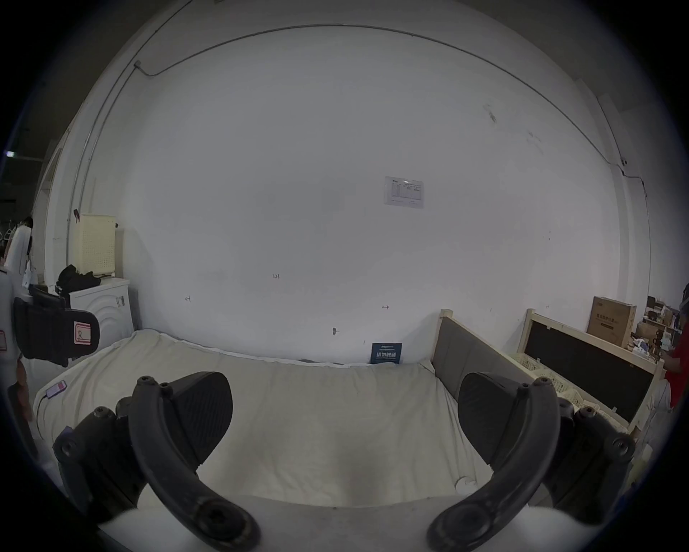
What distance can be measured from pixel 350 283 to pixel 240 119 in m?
1.26

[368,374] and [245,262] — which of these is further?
[245,262]

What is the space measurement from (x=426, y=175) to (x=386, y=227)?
0.40 m

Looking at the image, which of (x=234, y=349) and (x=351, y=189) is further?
(x=234, y=349)

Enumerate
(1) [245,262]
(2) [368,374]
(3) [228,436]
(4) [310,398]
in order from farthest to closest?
(1) [245,262] → (2) [368,374] → (4) [310,398] → (3) [228,436]

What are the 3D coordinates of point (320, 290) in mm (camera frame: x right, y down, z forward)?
(-129, 77, 1081)

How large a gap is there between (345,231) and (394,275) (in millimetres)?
348

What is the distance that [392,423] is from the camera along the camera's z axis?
1.990ft

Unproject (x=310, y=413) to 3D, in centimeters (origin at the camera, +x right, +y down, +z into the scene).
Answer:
(-12.7, 51.5, 64.9)

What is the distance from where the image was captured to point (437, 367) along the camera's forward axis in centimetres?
93.1

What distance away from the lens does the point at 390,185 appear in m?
1.02

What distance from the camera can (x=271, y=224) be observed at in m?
1.04

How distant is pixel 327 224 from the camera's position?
1.04m

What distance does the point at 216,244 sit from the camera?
1.04 m

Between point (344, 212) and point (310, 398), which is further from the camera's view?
point (344, 212)

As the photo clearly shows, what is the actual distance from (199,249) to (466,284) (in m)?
1.64

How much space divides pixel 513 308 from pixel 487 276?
0.38 metres

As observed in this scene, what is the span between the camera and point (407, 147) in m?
1.00

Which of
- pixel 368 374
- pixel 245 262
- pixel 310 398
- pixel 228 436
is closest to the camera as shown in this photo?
pixel 228 436

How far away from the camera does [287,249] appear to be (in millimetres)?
1054

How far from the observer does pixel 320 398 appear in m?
0.75

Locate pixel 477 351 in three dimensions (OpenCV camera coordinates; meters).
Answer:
(0.520, 0.293, 0.657)

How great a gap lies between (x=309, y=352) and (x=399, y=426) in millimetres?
671
